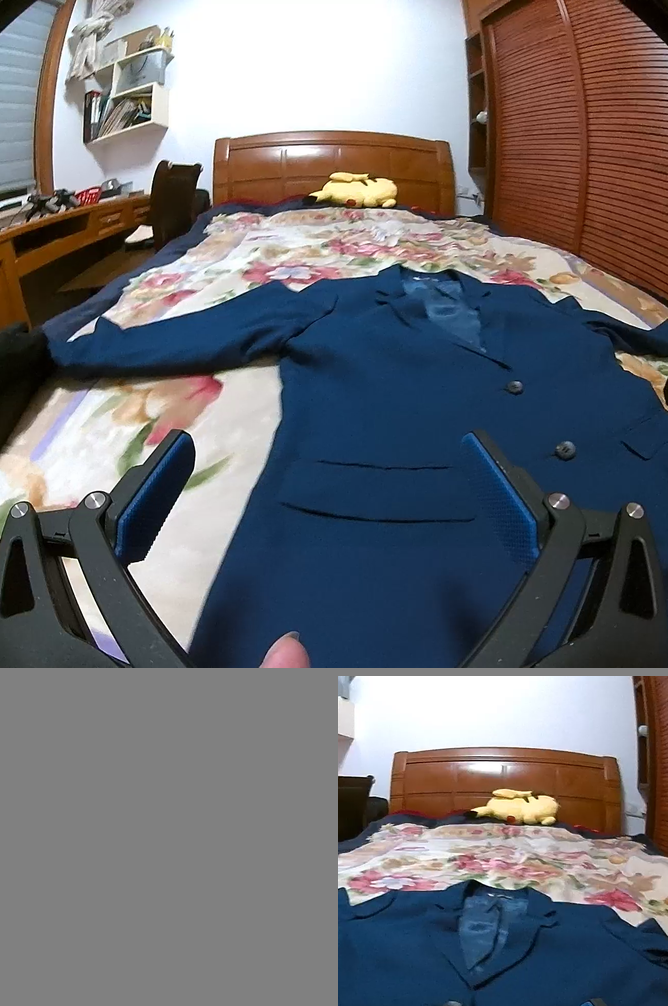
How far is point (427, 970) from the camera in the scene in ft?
0.75

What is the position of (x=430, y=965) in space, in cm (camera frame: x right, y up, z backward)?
(-5.9, -10.2, -23.6)

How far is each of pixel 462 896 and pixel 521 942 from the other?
0.384 feet

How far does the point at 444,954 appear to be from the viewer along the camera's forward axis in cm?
25.7

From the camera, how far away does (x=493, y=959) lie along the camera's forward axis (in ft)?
0.84

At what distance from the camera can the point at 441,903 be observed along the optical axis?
35.5 centimetres

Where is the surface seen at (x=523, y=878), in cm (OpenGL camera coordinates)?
(3.5, -6.2, -51.7)

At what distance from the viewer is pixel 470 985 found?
215 mm

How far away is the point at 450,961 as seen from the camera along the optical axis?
9.67 inches

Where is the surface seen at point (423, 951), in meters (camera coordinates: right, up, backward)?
(-0.070, -0.097, -0.257)

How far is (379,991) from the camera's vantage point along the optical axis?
195mm

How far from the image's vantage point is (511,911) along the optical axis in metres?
0.35

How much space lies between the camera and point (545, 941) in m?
0.29
